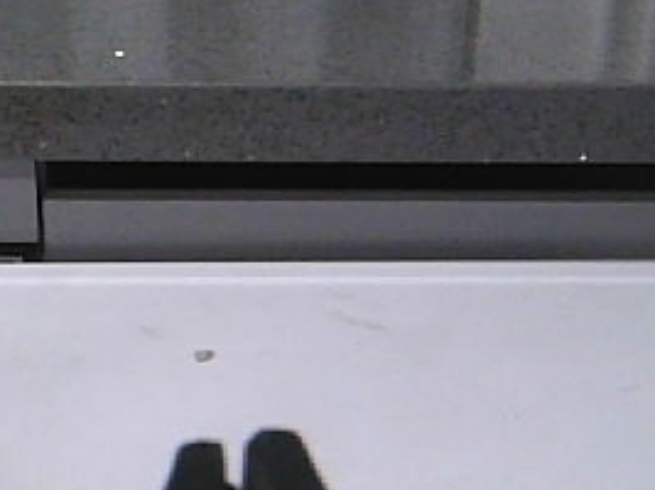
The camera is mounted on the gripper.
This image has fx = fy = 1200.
> Does point x=315, y=420 sit beyond the 27 cm mark from the camera? Write 1 for yes and 0 for no.
1
> Checking: how far is point x=339, y=180 from my camera right now?
60.9 cm
> camera to point x=371, y=415 distance pls
48.4 cm
> Distance of point x=258, y=209 from the lens?
59.9 cm
